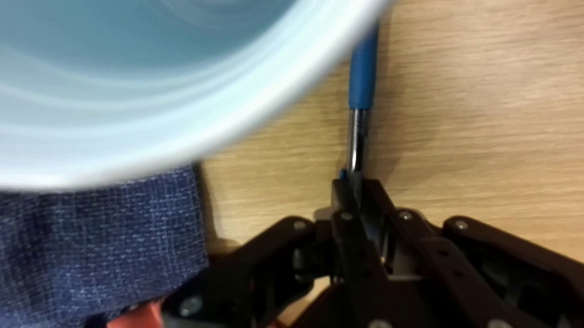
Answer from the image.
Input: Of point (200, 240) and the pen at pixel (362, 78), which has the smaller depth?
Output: pen at pixel (362, 78)
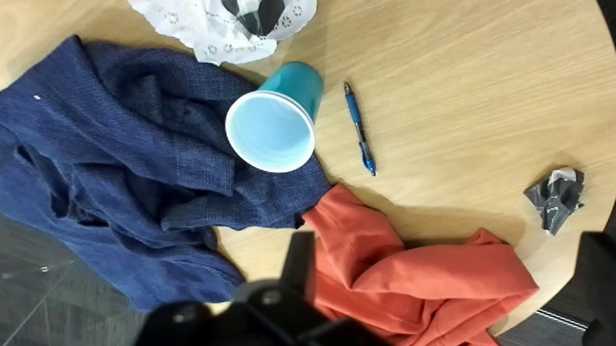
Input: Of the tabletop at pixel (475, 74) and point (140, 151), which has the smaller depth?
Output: tabletop at pixel (475, 74)
